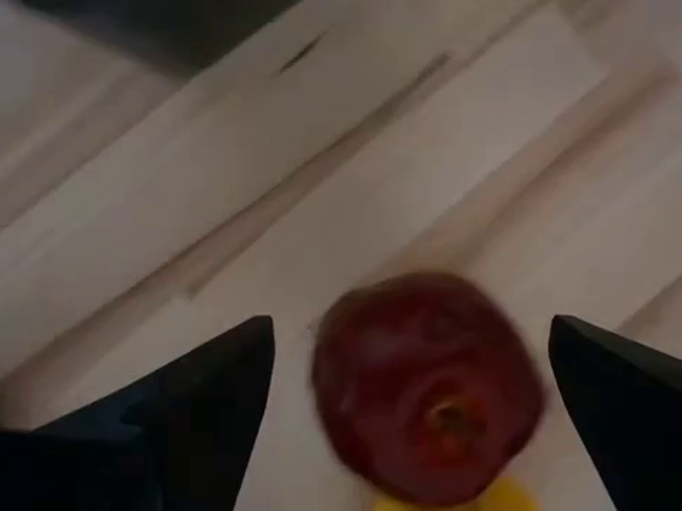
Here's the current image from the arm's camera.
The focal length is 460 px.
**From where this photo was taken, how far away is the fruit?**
127 mm

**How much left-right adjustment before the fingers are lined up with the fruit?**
right by 4 mm

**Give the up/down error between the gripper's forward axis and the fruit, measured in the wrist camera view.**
down by 21 mm

